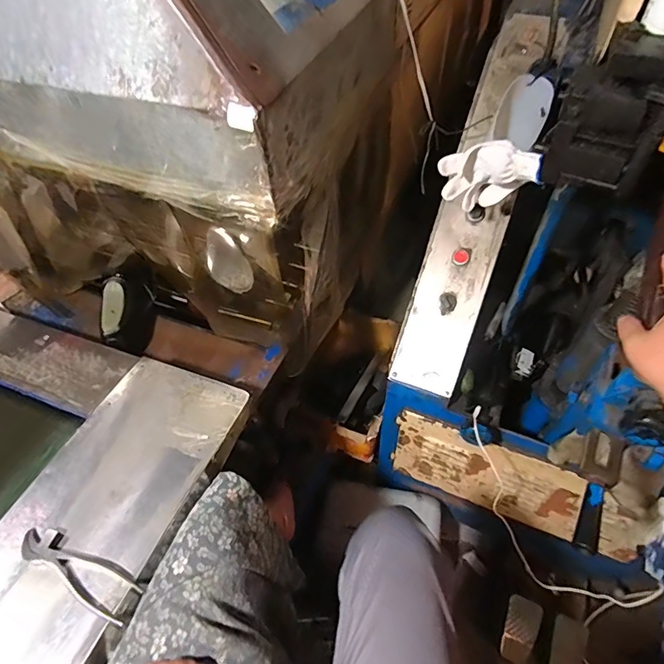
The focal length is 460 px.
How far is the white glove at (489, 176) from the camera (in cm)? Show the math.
Edge pixels: (441, 194), (542, 155)
Physical size ≈ 17.1 cm
Size in the image = √((542 - 441)² + (194 - 155)²) = 108 px
Depth = focal length · physical size / size in the image = 460 · 17.1 / 108 = 72.8 cm
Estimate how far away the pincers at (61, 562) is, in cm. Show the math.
Edge pixels: (34, 528), (139, 597)
Physical size ≈ 16.0 cm
Size in the image = √((139 - 34)² + (597 - 528)²) = 126 px
Depth = focal length · physical size / size in the image = 460 · 16.0 / 126 = 58.4 cm
